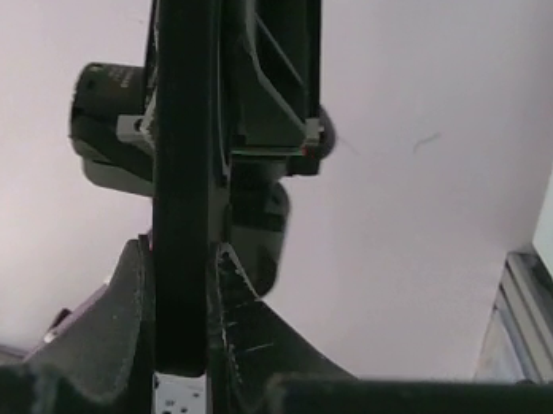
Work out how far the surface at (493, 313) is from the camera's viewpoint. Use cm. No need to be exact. Around 78 cm.
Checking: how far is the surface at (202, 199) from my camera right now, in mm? 135 mm.
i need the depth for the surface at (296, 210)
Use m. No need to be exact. I'd estimate 0.76 m.
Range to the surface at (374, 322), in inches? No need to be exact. 32 in from the camera.
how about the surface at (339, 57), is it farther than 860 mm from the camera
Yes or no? No
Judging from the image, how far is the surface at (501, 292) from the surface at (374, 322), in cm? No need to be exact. I'd say 15 cm.
